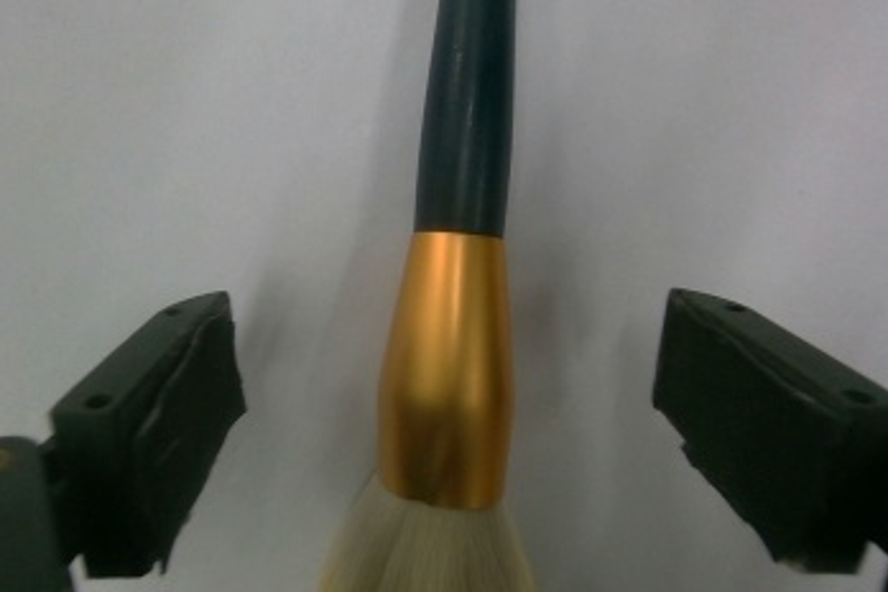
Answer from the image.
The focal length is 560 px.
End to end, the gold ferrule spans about 46 mm.
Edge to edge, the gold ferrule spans 22 mm.
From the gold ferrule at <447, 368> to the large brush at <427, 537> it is 27 mm.
